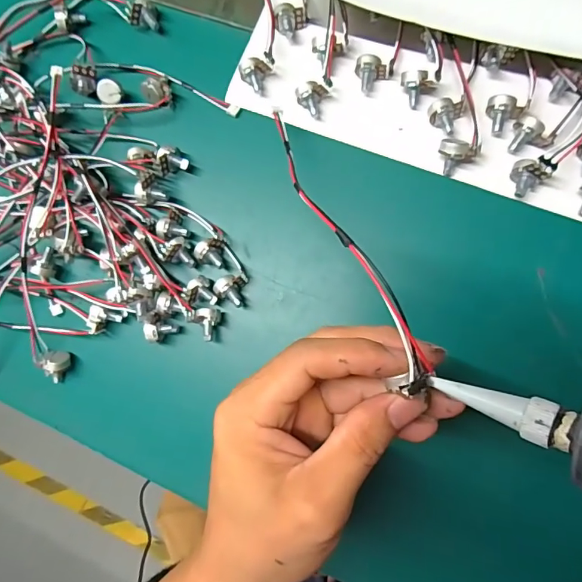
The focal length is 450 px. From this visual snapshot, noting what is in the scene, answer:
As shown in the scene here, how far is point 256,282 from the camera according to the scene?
11.66 inches

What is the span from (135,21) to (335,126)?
161 millimetres

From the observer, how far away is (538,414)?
0.136 metres

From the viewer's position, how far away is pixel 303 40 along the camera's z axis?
12.07 inches

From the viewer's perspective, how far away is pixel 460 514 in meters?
0.270

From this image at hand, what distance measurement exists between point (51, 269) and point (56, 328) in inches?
1.61

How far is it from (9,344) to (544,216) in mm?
364

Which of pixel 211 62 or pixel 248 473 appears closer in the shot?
pixel 248 473

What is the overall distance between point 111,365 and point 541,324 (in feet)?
0.909

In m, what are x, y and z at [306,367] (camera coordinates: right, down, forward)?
(0.006, 0.029, 0.171)

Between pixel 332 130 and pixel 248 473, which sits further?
pixel 332 130

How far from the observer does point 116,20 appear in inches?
12.68

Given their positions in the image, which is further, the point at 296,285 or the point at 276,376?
the point at 296,285

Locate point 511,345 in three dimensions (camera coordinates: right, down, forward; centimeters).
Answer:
(13.0, 3.2, 26.4)

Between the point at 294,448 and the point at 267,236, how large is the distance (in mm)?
155

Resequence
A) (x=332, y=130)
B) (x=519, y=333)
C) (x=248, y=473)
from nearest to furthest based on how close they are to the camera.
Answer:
(x=248, y=473), (x=519, y=333), (x=332, y=130)

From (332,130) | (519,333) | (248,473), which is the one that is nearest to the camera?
(248,473)

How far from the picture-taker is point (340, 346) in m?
0.172

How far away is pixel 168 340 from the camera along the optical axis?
30.2 cm

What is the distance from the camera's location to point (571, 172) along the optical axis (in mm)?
268

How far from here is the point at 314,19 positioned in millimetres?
306

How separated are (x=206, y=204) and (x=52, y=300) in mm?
126

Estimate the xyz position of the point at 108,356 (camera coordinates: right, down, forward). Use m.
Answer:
(-0.126, 0.045, 0.309)
